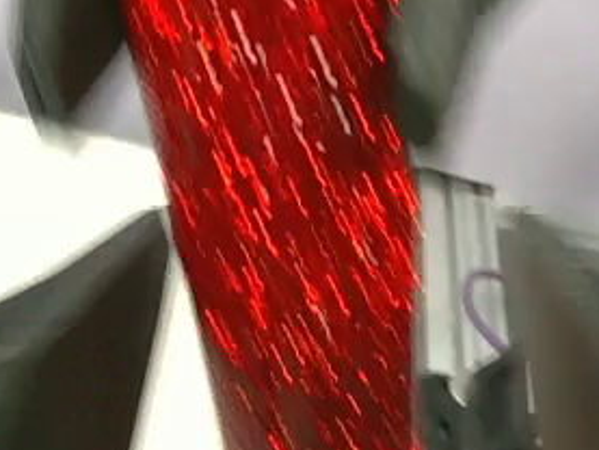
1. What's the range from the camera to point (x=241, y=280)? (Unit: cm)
I'd say 12.2 centimetres.
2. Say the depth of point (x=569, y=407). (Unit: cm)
8.5 centimetres from the camera.
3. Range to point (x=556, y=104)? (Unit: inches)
Roughly 27.0 inches.
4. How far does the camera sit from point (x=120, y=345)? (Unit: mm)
Roughly 110 millimetres.
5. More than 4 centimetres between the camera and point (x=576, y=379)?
Yes.
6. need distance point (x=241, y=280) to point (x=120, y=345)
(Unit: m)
roughly 0.020 metres
